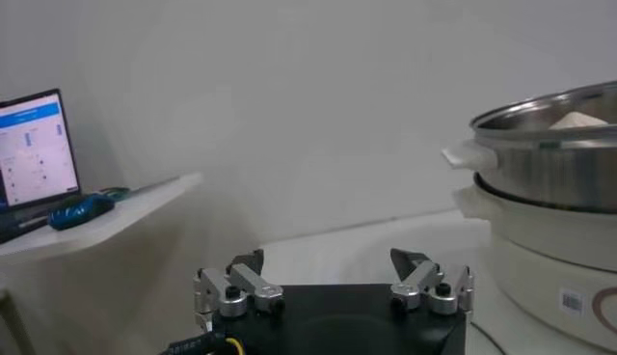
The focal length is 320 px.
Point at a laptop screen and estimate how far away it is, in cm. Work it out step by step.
Position in the image: (39, 146)
Endpoints: (20, 98), (42, 201)
Apparent size = sqrt((42 - 20)**2 + (201 - 98)**2) = 105 px
Physical size ~ 23.7 cm
Depth = focal length * physical size / apparent size = 320 * 23.7 / 105 = 72.2 cm
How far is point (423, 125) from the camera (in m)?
0.66
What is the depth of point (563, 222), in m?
0.28
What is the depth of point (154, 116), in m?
0.74
